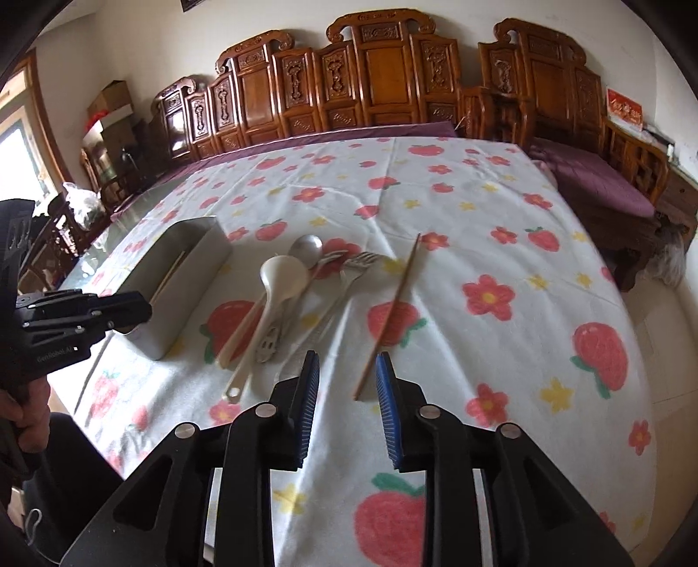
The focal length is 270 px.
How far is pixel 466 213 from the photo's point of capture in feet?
1.08

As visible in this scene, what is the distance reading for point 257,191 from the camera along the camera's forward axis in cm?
49.0

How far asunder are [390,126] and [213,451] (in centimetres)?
128.4

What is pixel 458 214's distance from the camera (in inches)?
12.95

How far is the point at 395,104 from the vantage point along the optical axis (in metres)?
1.00

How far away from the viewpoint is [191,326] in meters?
0.28

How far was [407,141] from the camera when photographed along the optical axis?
557 mm

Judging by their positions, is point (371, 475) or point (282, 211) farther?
point (282, 211)

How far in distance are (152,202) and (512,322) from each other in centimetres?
99.9

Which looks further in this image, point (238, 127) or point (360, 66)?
point (238, 127)

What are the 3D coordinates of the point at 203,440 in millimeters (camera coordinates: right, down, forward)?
(-44, 44, 64)

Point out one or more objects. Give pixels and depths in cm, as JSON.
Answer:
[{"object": "tray", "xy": [205, 257], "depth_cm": 30.6}]

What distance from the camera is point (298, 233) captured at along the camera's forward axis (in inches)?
13.99

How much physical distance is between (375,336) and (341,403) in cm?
6.5

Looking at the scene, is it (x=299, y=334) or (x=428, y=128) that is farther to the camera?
(x=428, y=128)

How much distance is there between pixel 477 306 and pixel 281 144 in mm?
1246

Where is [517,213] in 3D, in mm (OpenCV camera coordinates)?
(243, -116, 316)

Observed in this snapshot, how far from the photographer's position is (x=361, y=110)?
3.482 feet
